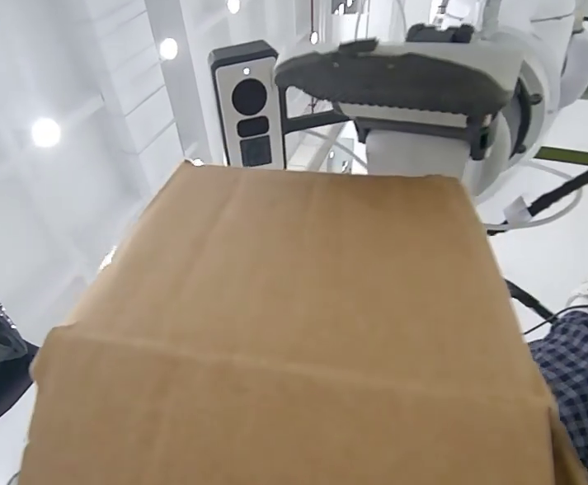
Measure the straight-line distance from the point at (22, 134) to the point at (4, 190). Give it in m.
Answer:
0.55 m
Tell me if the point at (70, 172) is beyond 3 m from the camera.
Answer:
yep
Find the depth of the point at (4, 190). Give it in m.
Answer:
3.27 m
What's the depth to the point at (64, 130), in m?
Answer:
3.69 m
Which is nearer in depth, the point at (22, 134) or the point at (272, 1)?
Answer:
the point at (22, 134)
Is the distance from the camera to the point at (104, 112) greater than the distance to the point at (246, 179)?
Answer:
yep
